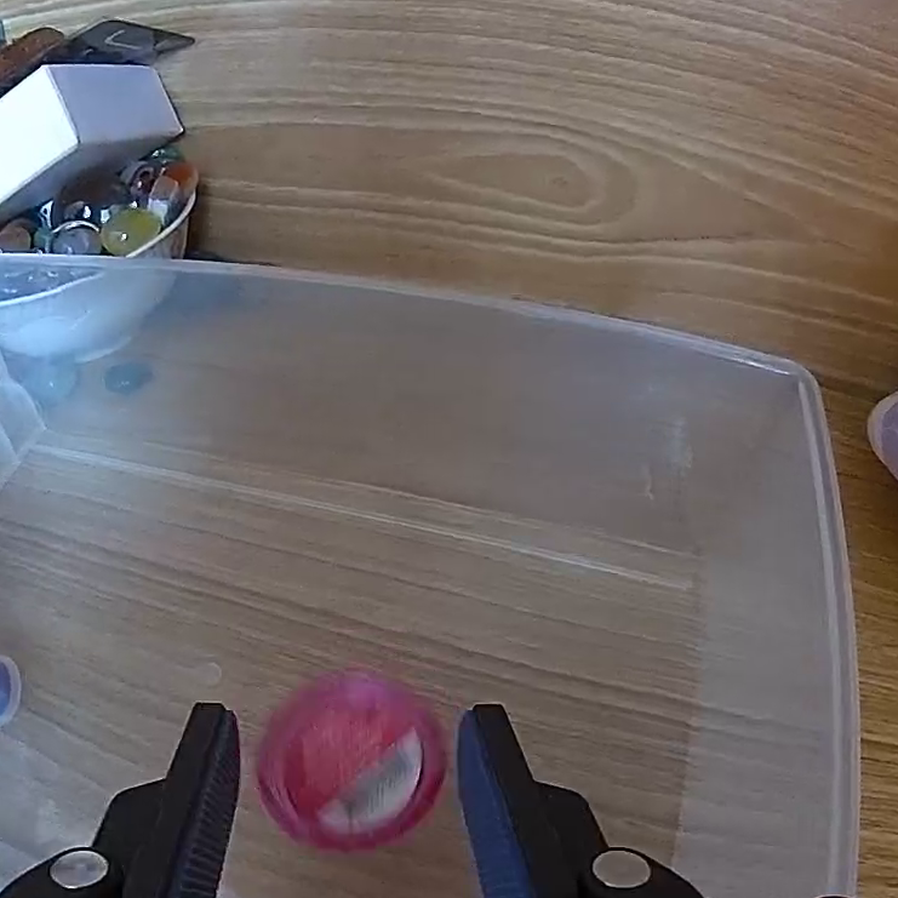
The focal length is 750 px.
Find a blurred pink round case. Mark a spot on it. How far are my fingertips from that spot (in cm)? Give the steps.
Where the fingertips would meet: at (349, 752), depth ~ 12.9 cm
Blurred pink round case: at (349, 772), depth ~ 16.6 cm
Forward = object depth - fingertip depth = 16.6 - 12.9 = 3.7 cm
Right of the fingertips ~ 0.0 cm
Down from the fingertips ~ 1.5 cm
Distance = sqrt(forward**2 + right**2 + down**2) = sqrt(3.7**2 + 0.0**2 + 1.5**2) = 4.0 cm
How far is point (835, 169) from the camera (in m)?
0.19
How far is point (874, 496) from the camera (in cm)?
21.7
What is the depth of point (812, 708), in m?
0.11
